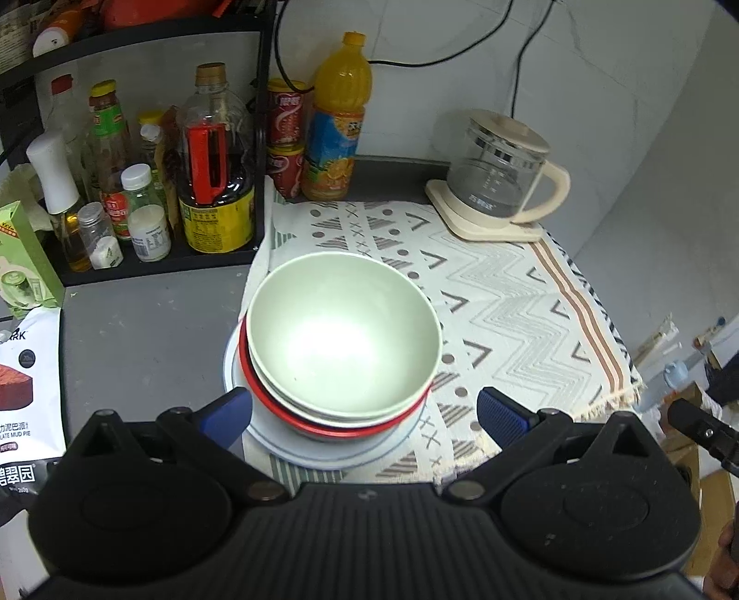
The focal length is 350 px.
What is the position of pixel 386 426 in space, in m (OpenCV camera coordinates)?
(0.015, 0.086, 0.239)

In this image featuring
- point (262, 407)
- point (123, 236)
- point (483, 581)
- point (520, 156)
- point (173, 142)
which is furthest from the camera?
point (520, 156)

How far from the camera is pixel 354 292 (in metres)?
0.315

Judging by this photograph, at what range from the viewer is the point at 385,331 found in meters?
0.315

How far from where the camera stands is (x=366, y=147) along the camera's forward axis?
1.909ft

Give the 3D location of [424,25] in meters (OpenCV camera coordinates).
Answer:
(0.091, -0.445, 0.400)

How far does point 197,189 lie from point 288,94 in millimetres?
196

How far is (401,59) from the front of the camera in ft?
1.475

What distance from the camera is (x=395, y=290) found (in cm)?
30.6

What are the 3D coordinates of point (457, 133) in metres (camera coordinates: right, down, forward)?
(0.178, -0.344, 0.599)

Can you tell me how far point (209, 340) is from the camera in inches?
14.36

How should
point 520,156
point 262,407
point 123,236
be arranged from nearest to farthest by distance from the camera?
point 262,407 → point 123,236 → point 520,156

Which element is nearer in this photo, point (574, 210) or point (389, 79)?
point (389, 79)

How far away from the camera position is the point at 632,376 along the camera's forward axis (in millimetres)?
475

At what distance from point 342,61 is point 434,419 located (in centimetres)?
46.5

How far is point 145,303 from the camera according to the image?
1.221ft

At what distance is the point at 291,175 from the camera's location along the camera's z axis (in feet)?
1.657

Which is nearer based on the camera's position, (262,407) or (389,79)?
(262,407)

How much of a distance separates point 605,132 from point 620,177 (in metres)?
0.256

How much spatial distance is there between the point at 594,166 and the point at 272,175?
33.94 inches

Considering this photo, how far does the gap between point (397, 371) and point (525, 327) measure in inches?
10.83

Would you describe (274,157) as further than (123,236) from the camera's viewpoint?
Yes

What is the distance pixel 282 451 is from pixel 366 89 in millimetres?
454
